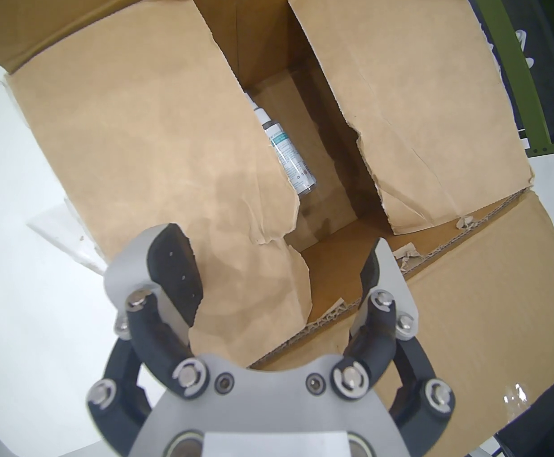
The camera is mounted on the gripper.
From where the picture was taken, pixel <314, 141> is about 288 mm away.
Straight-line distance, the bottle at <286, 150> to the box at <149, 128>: 161 mm.
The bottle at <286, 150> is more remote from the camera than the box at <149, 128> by 133 mm.
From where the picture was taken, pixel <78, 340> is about 267 mm away.
